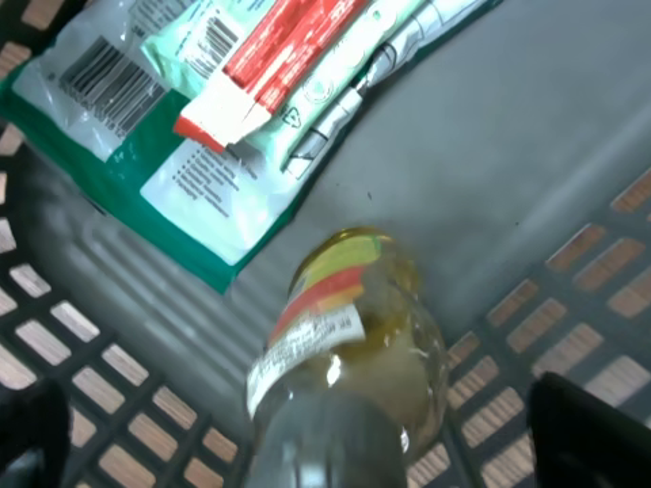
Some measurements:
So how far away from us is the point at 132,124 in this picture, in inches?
Roughly 7.9 in.
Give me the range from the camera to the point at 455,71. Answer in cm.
Roughly 20.9 cm.
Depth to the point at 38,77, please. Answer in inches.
Roughly 7.3 in.
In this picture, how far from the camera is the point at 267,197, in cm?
Roughly 21.6 cm.
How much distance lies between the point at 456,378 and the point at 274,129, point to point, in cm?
Roughly 13.8 cm.
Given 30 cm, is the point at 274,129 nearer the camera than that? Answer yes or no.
Yes.
